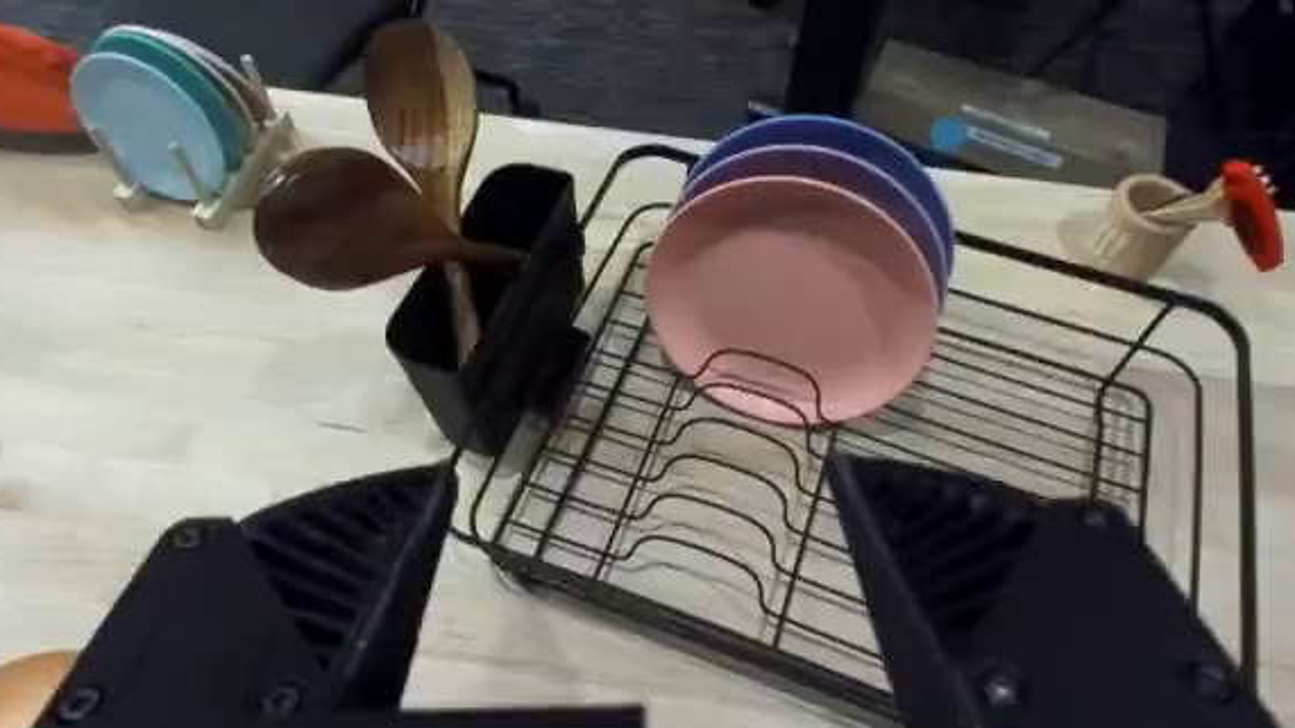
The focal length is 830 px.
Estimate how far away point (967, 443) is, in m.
0.552
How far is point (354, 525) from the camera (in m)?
0.160
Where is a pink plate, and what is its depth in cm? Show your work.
Pixel: (790, 284)
Opposite edges: (647, 301), (935, 301)
Size in pixels = 935 − 647 = 288 px
Physical size ≈ 17.2 cm
Depth = focal length × physical size ÷ size in pixels = 830 × 17.2 ÷ 288 = 49.6 cm
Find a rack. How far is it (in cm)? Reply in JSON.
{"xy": [654, 506], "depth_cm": 52.3}
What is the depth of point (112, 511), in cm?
51.8
